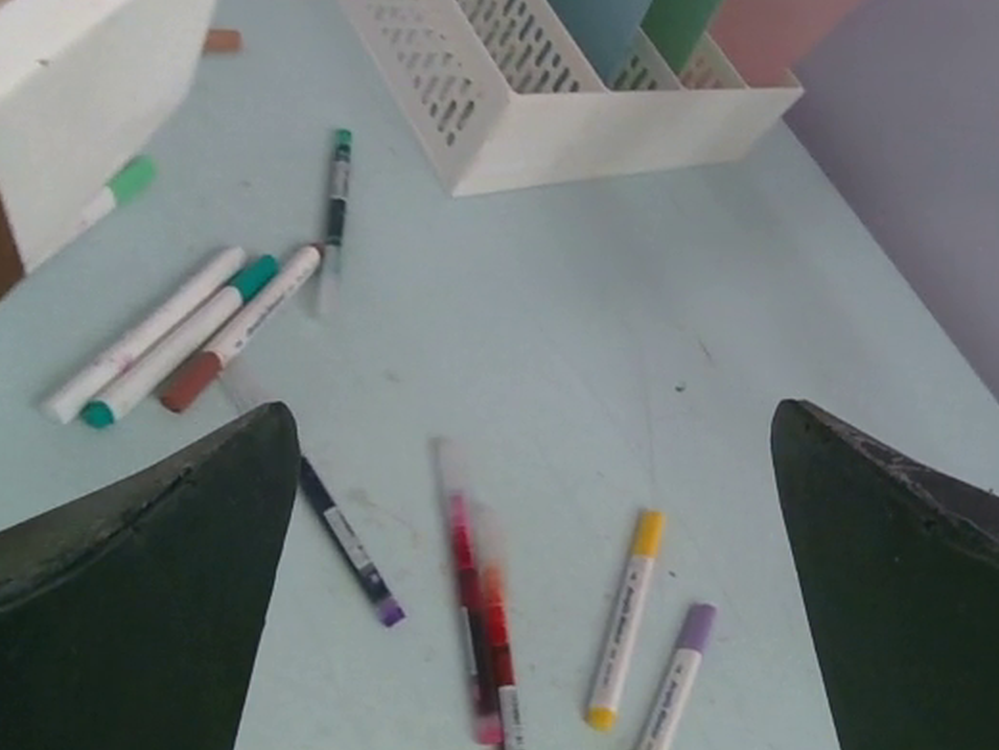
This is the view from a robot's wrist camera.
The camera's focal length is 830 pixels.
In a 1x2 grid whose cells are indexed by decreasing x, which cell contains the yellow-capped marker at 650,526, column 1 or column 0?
column 0
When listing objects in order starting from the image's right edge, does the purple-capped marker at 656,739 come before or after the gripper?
before
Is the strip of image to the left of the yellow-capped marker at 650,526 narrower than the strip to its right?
no
